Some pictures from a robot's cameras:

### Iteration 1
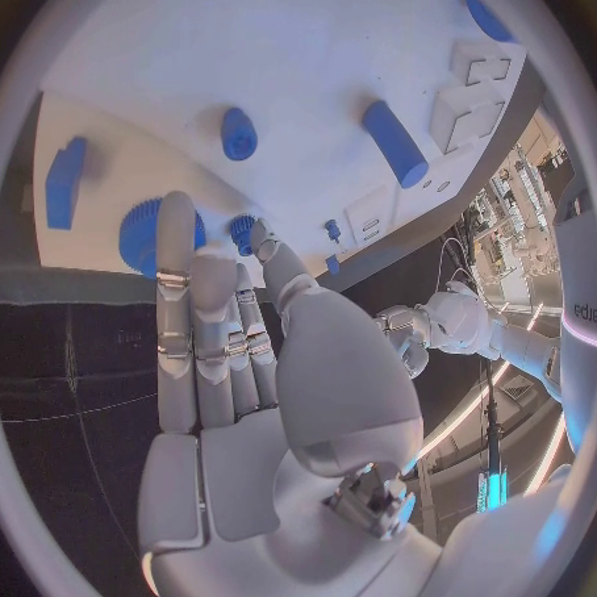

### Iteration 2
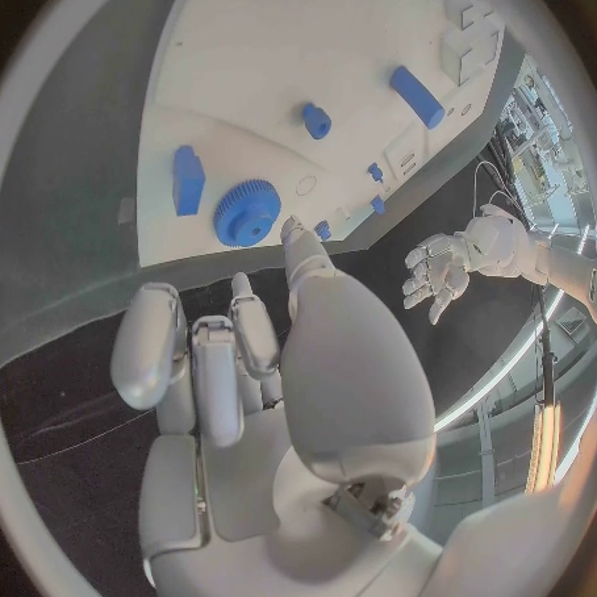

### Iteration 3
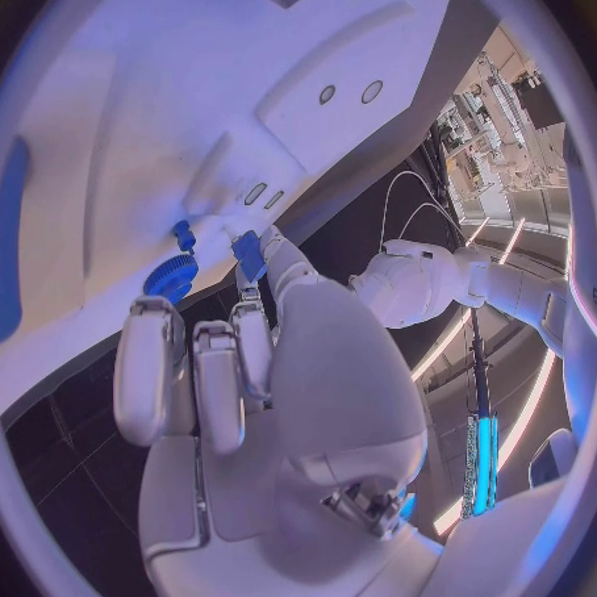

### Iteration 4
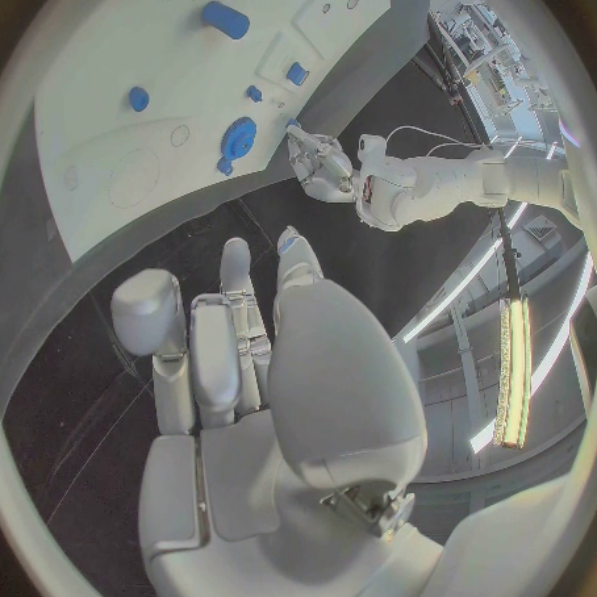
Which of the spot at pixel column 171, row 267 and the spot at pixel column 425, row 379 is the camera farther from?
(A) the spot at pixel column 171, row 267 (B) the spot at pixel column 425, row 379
B

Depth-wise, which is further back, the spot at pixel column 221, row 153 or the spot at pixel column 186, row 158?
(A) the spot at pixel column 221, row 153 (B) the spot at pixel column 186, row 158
A

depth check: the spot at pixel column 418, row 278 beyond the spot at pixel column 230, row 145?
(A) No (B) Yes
B

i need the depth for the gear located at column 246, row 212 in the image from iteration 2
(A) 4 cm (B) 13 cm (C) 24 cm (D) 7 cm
B

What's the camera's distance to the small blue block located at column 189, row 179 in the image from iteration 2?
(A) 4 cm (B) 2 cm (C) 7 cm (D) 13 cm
C

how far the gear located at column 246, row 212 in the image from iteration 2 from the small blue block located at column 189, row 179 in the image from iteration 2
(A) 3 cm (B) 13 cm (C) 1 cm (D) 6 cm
D

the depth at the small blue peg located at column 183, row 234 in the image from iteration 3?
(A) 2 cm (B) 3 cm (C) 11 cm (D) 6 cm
C

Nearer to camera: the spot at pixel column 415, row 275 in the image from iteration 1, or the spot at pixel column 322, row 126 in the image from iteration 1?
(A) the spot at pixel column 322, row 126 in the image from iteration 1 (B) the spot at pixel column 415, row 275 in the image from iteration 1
A

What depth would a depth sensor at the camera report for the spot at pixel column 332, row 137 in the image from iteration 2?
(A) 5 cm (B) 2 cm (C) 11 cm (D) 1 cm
C

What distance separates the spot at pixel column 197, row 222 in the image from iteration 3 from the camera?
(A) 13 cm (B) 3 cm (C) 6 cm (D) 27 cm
A

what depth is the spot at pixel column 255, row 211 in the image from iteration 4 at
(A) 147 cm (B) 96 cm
B

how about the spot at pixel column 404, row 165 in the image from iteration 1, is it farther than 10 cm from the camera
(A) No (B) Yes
A

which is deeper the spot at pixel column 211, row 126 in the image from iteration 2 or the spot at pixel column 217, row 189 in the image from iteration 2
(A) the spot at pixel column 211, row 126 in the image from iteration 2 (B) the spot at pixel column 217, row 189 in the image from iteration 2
B

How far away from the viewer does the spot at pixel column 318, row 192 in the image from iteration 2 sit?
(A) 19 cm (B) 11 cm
A

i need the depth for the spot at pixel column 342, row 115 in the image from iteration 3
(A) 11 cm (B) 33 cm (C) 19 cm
A

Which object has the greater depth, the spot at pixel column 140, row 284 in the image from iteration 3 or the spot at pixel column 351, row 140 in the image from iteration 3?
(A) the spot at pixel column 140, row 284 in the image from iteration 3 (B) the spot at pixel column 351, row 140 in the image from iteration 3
B

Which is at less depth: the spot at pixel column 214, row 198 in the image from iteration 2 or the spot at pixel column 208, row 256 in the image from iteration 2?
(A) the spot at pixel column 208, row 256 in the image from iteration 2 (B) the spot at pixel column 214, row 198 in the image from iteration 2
B

